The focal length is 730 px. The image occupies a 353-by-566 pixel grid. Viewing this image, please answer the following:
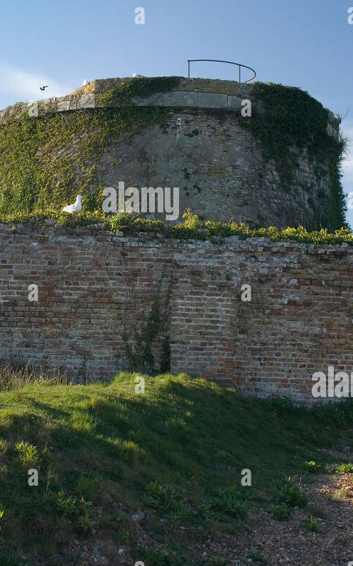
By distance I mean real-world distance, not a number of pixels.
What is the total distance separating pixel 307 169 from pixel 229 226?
7245 millimetres

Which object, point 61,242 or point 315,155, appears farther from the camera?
point 315,155

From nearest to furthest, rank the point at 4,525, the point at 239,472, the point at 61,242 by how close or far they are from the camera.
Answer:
the point at 4,525
the point at 239,472
the point at 61,242

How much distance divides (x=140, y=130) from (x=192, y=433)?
9836mm

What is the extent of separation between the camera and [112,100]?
691 inches

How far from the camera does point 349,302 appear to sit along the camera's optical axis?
1224cm

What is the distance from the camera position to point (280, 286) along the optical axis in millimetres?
12154

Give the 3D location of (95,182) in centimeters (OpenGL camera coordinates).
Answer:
(-197, 246, -1749)

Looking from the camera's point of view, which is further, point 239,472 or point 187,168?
point 187,168

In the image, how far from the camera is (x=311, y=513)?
8.08 m

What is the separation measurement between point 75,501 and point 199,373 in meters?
5.53

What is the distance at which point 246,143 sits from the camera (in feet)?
57.9

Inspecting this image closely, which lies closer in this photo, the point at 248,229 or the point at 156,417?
the point at 156,417

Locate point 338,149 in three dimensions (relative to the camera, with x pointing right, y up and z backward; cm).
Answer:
(449, 371, -2017)

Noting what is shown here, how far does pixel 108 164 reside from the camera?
57.2 ft

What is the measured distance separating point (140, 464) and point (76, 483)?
40.7 inches

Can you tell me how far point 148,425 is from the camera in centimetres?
878

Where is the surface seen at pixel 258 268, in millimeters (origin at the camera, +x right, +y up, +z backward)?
(1348, 242, -12100)

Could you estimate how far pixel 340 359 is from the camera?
1224 centimetres

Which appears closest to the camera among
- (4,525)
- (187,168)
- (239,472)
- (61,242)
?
(4,525)

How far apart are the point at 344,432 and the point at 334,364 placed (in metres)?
1.17

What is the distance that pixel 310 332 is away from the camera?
12173 millimetres

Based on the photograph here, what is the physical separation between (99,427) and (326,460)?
3724mm
